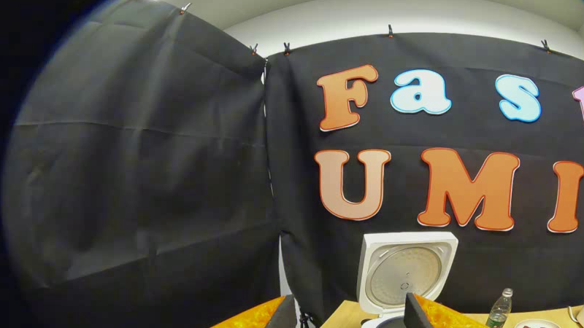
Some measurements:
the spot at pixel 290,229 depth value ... 107.6 centimeters
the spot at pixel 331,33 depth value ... 105.9 centimeters
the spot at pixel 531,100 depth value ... 50.6 centimeters
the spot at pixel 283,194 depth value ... 109.8 centimeters
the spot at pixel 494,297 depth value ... 45.7 centimeters
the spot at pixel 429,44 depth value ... 77.2 centimeters
